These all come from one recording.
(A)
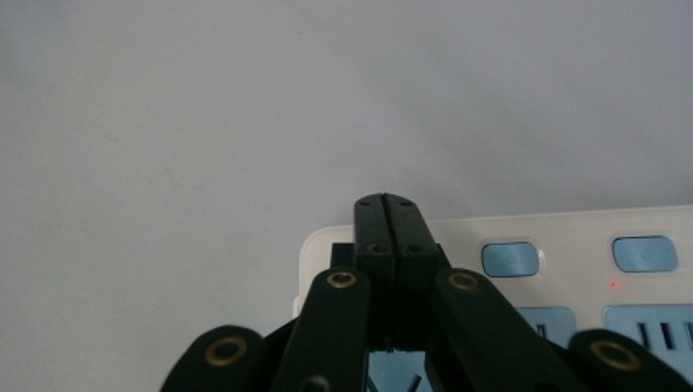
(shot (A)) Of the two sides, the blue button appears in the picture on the right.
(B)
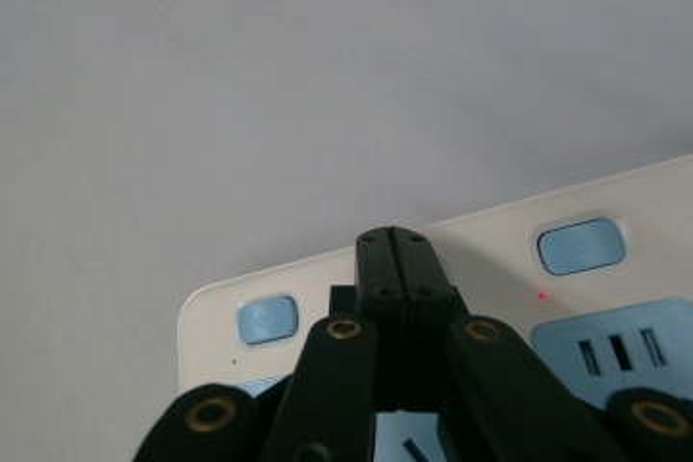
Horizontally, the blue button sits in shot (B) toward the right.
